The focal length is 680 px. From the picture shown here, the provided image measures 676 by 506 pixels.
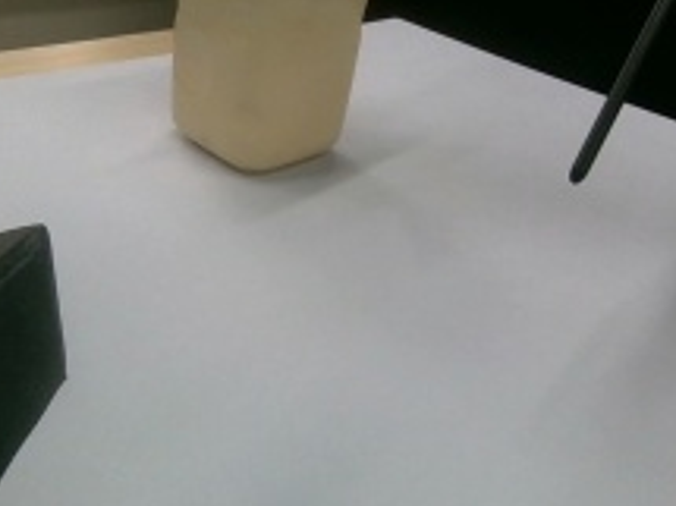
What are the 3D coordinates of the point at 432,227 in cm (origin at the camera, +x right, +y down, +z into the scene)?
(4.9, -1.4, 36.1)

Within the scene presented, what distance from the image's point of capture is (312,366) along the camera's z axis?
10.25 inches

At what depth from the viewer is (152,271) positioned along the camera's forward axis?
28.9cm

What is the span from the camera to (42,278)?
82 mm

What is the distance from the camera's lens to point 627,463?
24.8cm

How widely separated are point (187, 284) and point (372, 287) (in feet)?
0.27

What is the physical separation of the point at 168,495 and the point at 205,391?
0.140ft

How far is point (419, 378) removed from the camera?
265 mm

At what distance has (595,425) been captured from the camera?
0.26 m

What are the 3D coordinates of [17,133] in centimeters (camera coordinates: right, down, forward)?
(-17.8, -6.6, 36.6)

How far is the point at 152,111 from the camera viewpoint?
0.42 m

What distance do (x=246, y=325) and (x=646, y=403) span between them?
0.16 metres

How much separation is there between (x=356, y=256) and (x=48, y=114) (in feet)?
0.68

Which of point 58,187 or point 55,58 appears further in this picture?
point 55,58

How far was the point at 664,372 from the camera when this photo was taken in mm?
296

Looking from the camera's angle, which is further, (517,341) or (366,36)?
(366,36)

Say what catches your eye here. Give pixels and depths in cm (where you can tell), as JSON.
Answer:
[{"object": "utensil", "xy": [633, 64]}, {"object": "cup", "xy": [268, 48], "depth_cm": 32.8}]

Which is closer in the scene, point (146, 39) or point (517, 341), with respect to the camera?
point (517, 341)
